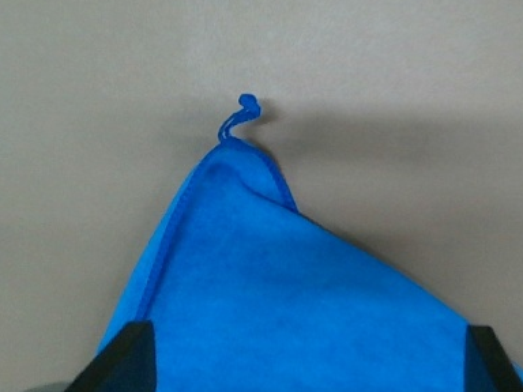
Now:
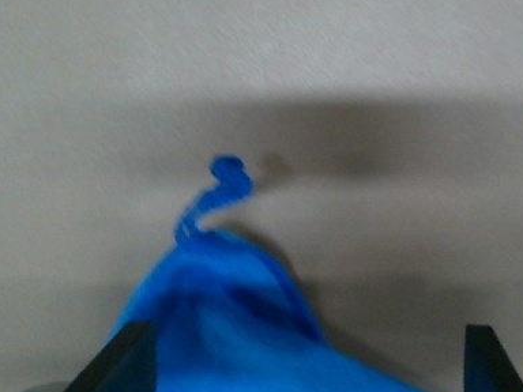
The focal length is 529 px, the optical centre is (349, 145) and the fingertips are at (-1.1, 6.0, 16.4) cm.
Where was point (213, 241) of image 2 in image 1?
[239, 144]
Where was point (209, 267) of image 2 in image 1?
[232, 162]
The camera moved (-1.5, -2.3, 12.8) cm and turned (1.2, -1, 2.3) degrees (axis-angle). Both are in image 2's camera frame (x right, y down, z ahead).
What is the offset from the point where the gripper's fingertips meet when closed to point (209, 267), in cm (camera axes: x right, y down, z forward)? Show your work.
Same point in image 1: (232, 162)
Lens distortion: small
Corrected for the turn = (232, 162) rotated by (-1.2, 1, -2.3) degrees = (243, 178)
Shift in y = 178 - 267 = -89 px
Pixels from centre = 178 - 145 = 33 px
Depth = (focal length * move down - pixels from centre * move ahead) / shift = (529 * (-2.3) - 33 * 12.8) / (-89) = (-1216.7 - 422.4) / (-89) = -1639.1 / (-89) = 18.4 cm
Right of the camera = (x - centre x) * depth / focal length = (209 - 349) * 18.4 / 529 = -4.9 cm
Down from the camera = (y - centre y) * depth / focal length = (267 - 145) * 18.4 / 529 = 4.2 cm
Offset = (right, down, depth) - fingertips = (-4.9, 4.2, 18.4) - (-1.1, 6.0, 16.4) = (-3.8, -1.8, 2.0) cm
Is that point where the fingertips would close? no
